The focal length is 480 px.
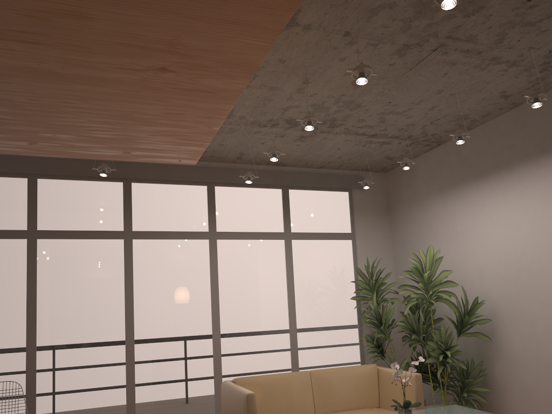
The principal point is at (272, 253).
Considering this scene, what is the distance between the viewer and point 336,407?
16.0 ft

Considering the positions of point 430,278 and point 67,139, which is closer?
point 67,139

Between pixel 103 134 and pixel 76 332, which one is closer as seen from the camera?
pixel 103 134

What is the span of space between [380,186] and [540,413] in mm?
3597

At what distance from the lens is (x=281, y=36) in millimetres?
3372

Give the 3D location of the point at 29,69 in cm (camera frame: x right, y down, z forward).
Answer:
(-110, -83, 216)

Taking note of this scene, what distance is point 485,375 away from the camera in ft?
16.9

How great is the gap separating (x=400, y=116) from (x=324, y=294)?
2.55 m

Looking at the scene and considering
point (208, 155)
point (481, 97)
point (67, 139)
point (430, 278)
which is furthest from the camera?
point (208, 155)

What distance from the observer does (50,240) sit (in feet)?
17.5

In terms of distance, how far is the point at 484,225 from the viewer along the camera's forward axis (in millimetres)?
5250

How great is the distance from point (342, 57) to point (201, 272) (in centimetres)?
314

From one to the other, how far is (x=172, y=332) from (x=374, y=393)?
2.42m

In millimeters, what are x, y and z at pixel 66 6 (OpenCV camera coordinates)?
(-751, -899, 1736)

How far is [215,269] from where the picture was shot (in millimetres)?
5932

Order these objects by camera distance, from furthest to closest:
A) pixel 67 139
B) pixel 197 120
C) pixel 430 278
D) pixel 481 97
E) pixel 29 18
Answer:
pixel 430 278, pixel 481 97, pixel 67 139, pixel 197 120, pixel 29 18

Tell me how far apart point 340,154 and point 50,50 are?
447cm

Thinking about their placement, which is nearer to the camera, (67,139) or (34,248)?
(67,139)

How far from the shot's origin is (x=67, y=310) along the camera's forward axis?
530cm

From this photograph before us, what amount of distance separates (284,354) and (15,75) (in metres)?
4.65

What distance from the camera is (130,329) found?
549 centimetres

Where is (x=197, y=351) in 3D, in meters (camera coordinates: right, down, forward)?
(-0.91, 1.19, 5.73)

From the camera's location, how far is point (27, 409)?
5033 mm
